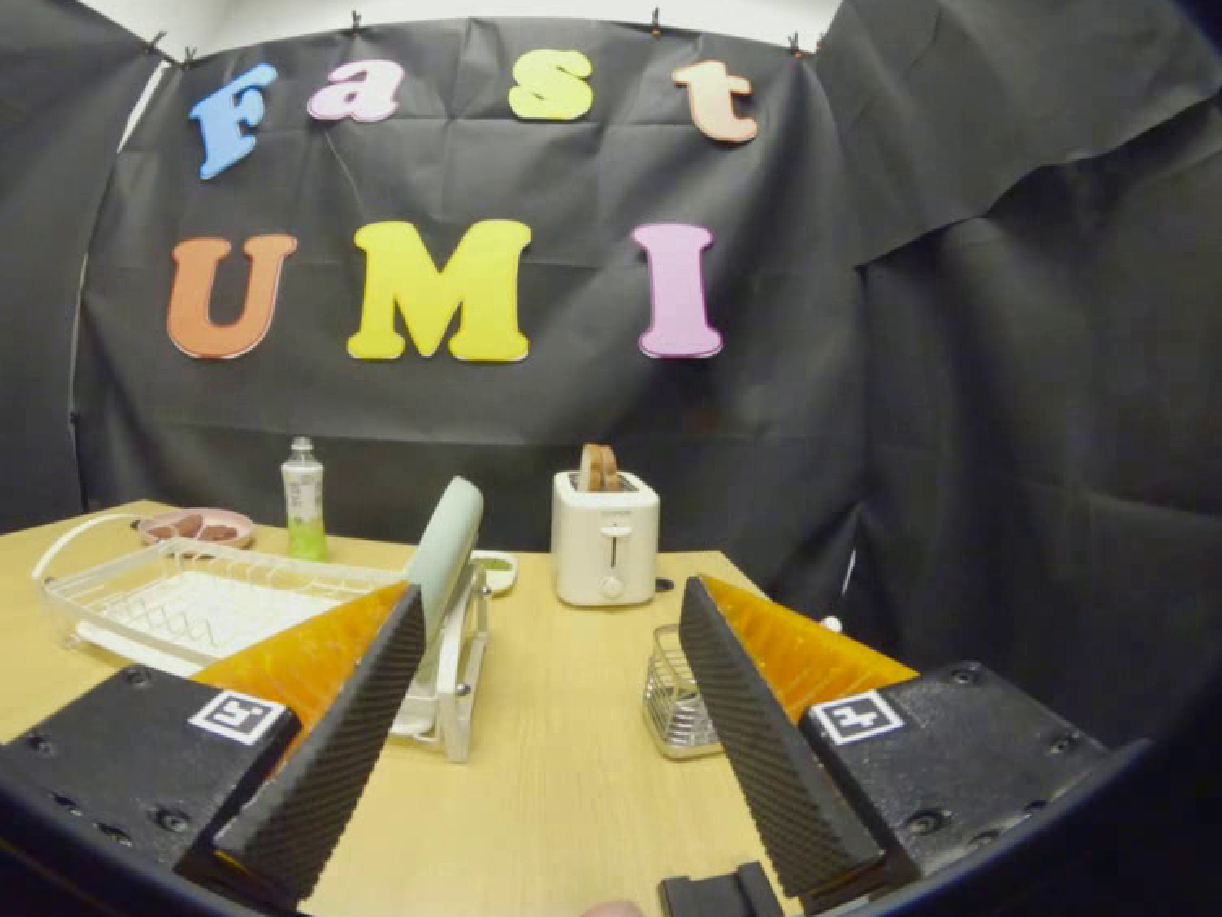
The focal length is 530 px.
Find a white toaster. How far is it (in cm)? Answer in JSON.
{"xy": [605, 540], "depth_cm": 57.2}
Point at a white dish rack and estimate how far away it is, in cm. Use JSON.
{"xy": [203, 605], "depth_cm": 40.1}
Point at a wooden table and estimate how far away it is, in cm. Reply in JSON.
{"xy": [563, 760], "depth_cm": 26.6}
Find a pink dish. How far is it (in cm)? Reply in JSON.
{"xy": [197, 527], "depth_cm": 67.0}
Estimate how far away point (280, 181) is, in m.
0.90
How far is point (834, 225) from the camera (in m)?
0.93
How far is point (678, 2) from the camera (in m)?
0.97
